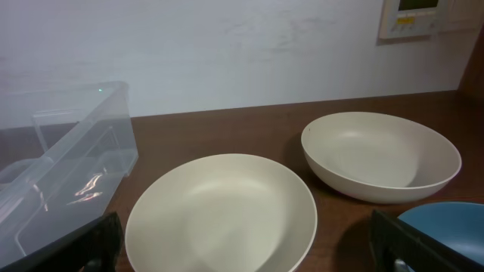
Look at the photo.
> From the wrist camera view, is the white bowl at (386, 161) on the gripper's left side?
no
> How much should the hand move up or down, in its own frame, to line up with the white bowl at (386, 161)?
Shift 12.8 centimetres down.
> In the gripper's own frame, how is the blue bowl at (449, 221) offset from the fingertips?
Shift 20.9 centimetres to the right, 10.9 centimetres down and 11.5 centimetres forward.
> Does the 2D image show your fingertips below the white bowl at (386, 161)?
Yes.
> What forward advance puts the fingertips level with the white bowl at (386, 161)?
Roughly 26.6 centimetres.
